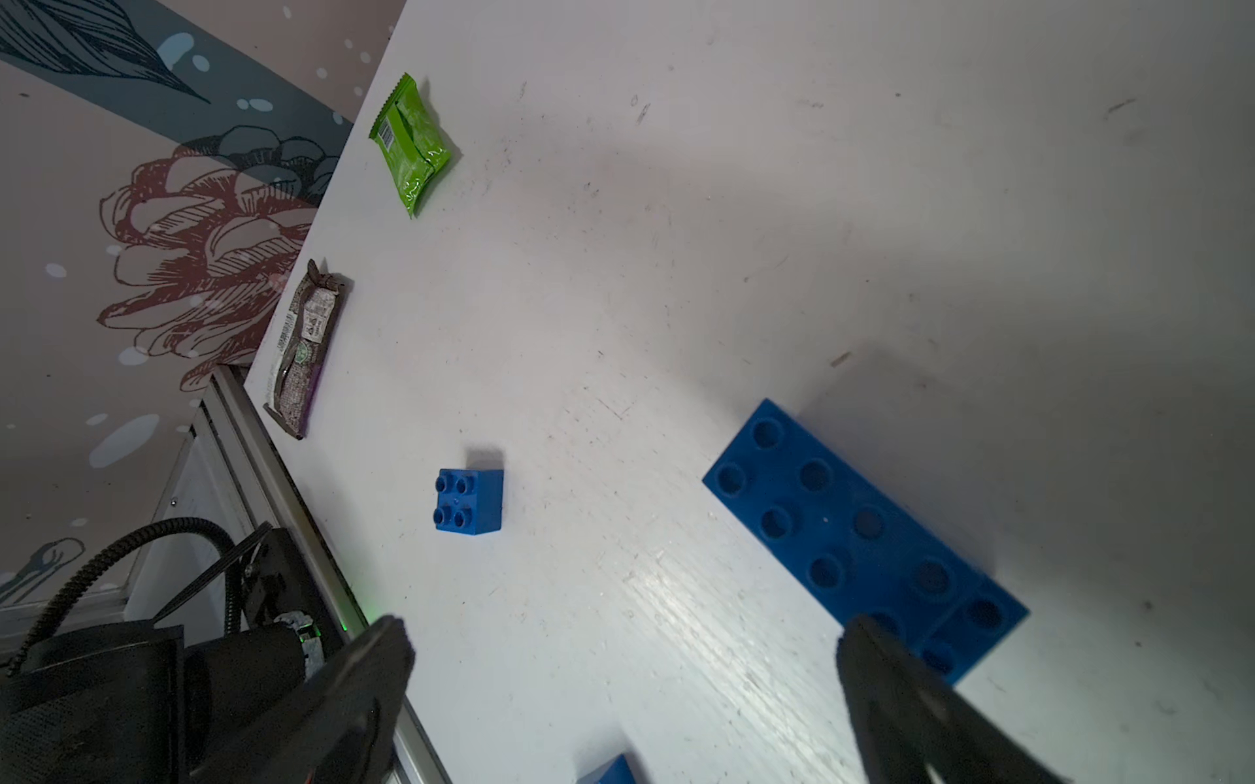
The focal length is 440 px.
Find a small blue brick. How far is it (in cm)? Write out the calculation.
Location: (468, 501)
Edges: (437, 500), (502, 503)
Span in the image = √((502 - 437)² + (503 - 500)²) = 65 px
Real span ≈ 3.6 cm
Depth = focal length × real span / span in the image = 440 × 3.6 / 65 = 24.4 cm
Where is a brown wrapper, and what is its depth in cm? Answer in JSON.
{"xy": [305, 347], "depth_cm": 34.6}
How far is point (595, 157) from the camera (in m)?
0.247
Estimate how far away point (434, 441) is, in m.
0.284
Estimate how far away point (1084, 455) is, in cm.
13.8
